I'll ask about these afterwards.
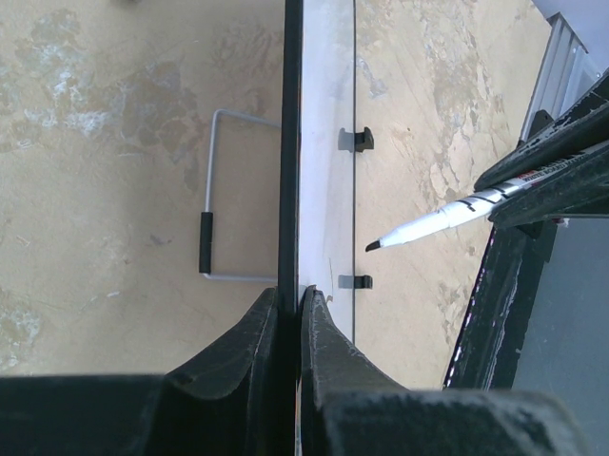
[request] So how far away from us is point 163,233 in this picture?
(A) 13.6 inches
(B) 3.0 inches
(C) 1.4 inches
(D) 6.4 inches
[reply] (A) 13.6 inches
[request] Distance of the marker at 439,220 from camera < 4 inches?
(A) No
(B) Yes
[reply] (A) No
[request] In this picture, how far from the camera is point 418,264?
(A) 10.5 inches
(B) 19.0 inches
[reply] (B) 19.0 inches
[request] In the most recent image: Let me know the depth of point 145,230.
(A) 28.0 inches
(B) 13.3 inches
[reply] (B) 13.3 inches
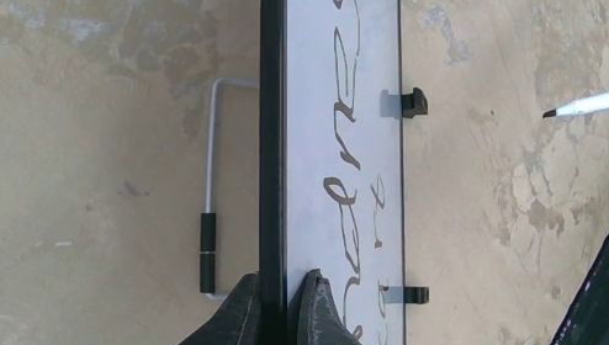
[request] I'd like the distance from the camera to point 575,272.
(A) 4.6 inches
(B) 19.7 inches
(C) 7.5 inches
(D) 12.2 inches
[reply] (B) 19.7 inches
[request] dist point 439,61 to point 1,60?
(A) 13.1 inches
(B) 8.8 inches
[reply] (A) 13.1 inches
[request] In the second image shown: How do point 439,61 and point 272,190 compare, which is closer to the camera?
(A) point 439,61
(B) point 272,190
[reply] (B) point 272,190
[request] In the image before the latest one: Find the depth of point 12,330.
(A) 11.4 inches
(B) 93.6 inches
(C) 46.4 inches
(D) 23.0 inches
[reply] (A) 11.4 inches
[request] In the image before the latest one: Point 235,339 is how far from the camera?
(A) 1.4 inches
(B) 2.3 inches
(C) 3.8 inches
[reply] (C) 3.8 inches
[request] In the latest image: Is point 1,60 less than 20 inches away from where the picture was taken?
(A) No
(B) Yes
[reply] (B) Yes
